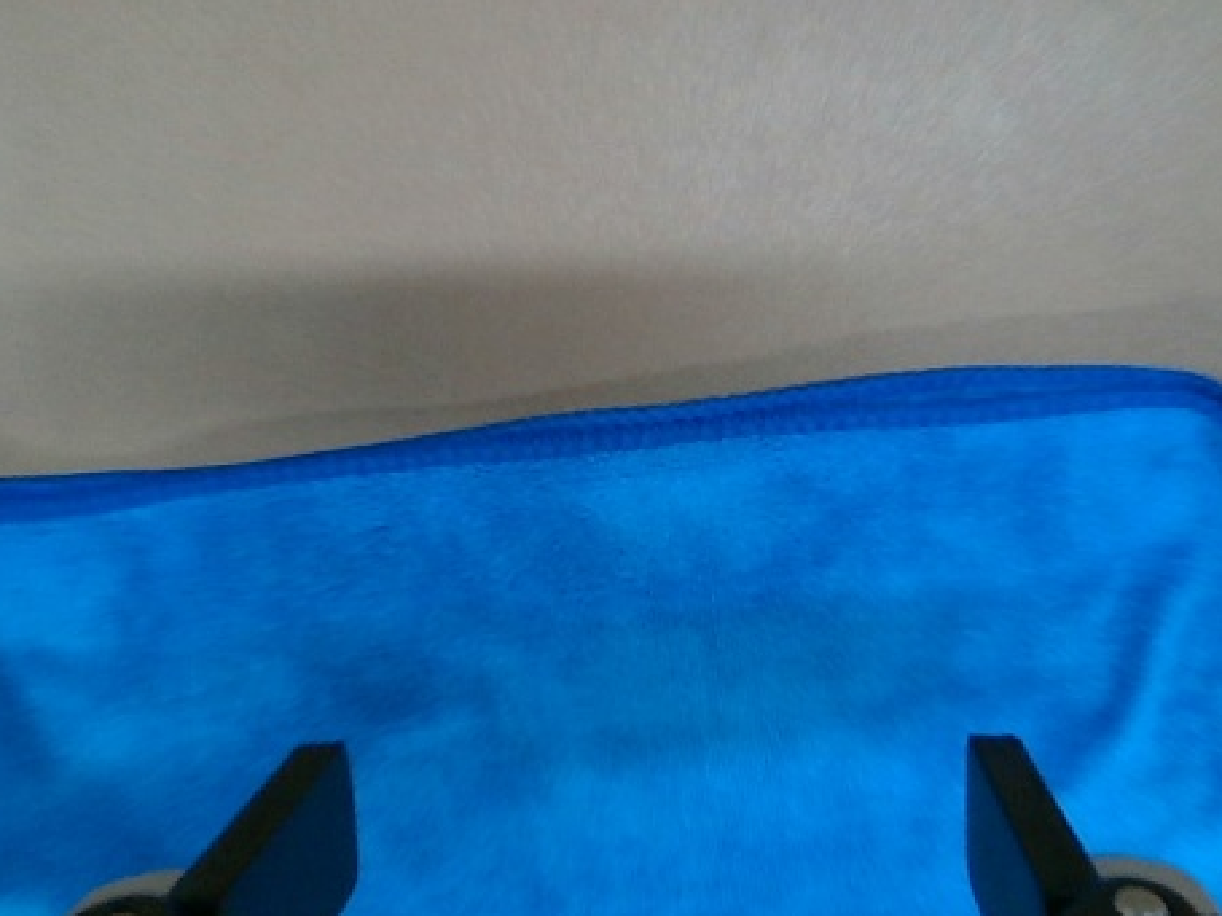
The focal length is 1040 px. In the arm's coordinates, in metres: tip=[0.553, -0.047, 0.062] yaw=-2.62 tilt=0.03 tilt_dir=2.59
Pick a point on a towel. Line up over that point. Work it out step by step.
Towel: pixel (653, 670)
Where the gripper would land: (671, 627)
Error right in the picture ≈ -0.004 m
Error up in the picture ≈ -0.009 m
Picture right, in the arm's axes = (cos(yaw), sin(yaw)) = (cos(-2.62), sin(-2.62)) = (-0.867, -0.498)
Picture up, in the arm's axes = (-sin(yaw), cos(yaw)) = (0.498, -0.867)
Move = error right × picture right + error up × picture up = -0.004 × (-0.867, -0.498) + (-0.009) × (0.498, -0.867) = (-0.001, 0.010) m
Goal = tip + move = (0.553, -0.047) + (-0.001, 0.010) = (0.552, -0.037) m
Length of the move = √((-0.001)² + 0.010²) = 0.010 m
Lined up to begin with (within 0.02 m)? 0.010 < 0.02, so yes
